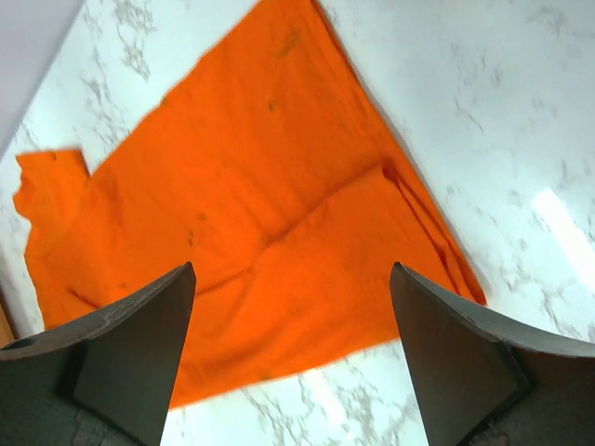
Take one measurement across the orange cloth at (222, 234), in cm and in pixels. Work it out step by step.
Real size ≈ 31.0 cm
Edge pixels: (151, 113), (302, 370)
Size in pixels = sqrt((302 - 151)^2 + (370 - 113)^2) = 298 px
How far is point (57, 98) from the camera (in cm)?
48.3
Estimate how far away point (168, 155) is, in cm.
39.0
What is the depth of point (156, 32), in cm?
37.6
